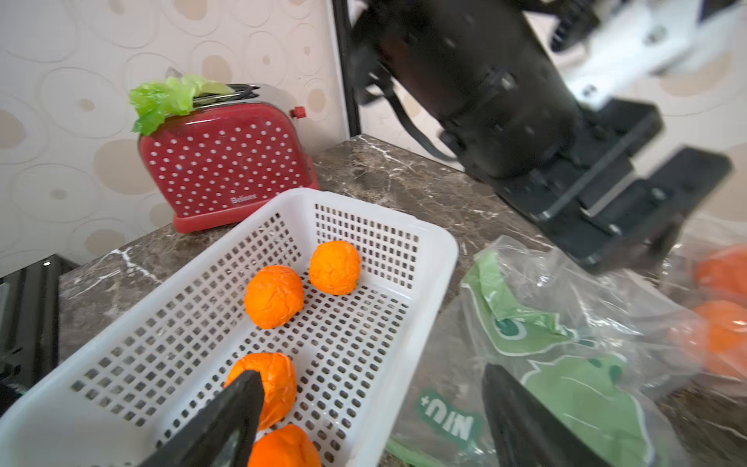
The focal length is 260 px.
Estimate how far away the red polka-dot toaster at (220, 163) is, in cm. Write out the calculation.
Real size ≈ 24.5 cm
Edges: (158, 188), (296, 133)
Size in pixels = √((296 − 158)² + (188 − 133)²) = 149 px
Depth = focal length × real size ÷ size in pixels = 260 × 24.5 ÷ 149 = 42.8 cm
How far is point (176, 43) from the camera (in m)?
0.487
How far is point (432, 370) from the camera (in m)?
0.295
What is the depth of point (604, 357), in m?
0.215
